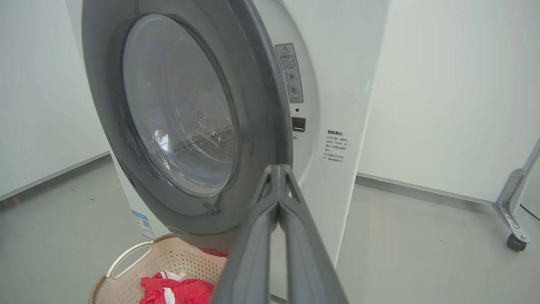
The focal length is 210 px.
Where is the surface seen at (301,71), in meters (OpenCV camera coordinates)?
(0.043, -0.135, 0.285)

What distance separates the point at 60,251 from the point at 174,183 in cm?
60.5

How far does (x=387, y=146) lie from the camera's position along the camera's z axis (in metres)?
0.832

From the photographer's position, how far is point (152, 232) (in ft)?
2.053

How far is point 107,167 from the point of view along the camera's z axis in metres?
1.180

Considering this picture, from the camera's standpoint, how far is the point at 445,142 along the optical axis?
0.735 metres

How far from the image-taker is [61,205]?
861 millimetres

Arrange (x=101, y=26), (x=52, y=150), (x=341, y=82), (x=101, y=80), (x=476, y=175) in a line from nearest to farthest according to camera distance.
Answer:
1. (x=341, y=82)
2. (x=101, y=26)
3. (x=101, y=80)
4. (x=476, y=175)
5. (x=52, y=150)

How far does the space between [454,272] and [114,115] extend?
98.1cm

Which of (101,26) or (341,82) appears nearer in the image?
(341,82)

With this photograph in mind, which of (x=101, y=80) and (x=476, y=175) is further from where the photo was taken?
(x=476, y=175)

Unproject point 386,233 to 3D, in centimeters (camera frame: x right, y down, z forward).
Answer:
(42.0, 23.4, 73.5)

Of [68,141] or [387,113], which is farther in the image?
[68,141]

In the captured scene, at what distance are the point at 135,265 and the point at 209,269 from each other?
0.172 m

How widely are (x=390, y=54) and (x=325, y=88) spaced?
24.11 inches

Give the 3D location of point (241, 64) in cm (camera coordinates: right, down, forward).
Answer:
(-2.6, -9.6, 18.8)

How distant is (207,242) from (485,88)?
0.923m

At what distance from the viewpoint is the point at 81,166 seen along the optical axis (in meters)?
1.193

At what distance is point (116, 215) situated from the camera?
0.811 meters

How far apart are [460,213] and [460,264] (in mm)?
302

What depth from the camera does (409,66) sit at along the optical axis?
680mm

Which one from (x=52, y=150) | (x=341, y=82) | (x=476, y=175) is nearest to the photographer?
(x=341, y=82)

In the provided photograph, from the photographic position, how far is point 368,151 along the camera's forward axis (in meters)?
0.875
